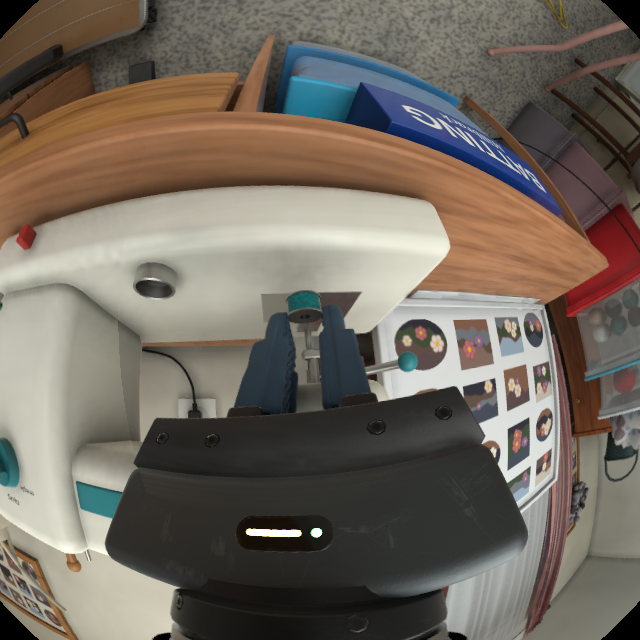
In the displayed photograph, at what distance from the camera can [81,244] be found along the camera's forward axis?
4.35 inches

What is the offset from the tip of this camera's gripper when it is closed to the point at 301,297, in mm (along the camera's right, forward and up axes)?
(-3, -14, 18)

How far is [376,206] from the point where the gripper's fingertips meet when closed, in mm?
92

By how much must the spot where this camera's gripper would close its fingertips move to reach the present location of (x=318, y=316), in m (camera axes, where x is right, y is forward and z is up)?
(0.006, -0.007, 0.008)

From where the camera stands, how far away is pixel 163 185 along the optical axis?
14.0cm

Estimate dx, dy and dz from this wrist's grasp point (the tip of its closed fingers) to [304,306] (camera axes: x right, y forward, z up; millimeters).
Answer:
(-1, -16, 13)

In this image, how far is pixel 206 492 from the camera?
0.045m

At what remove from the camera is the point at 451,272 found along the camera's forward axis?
0.312 meters

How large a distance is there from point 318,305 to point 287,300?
0.062 feet

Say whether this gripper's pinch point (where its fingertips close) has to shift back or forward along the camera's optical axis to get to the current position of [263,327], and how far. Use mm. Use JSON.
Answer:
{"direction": "forward", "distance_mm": 106}

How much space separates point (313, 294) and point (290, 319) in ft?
0.064

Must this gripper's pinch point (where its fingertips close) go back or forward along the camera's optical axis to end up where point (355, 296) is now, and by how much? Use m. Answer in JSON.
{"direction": "forward", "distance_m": 0.059}

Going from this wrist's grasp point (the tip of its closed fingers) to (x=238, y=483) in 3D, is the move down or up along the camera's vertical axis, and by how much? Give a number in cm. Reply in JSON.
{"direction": "down", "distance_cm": 3.1}

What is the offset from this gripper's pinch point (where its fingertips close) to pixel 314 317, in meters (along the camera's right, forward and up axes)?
(0.004, -0.006, 0.007)

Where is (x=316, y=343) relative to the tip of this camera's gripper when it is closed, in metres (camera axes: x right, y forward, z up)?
(-0.001, 0.435, -0.048)

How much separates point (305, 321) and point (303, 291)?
0.066 ft

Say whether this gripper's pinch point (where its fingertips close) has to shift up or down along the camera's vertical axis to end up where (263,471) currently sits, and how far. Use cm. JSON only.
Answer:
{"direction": "down", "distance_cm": 2.9}

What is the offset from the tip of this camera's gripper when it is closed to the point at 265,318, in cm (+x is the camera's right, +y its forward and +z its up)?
(-4.4, 8.2, 0.7)

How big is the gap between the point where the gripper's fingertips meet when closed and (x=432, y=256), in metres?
0.099

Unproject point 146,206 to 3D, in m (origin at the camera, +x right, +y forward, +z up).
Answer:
(-0.112, 0.128, 0.073)
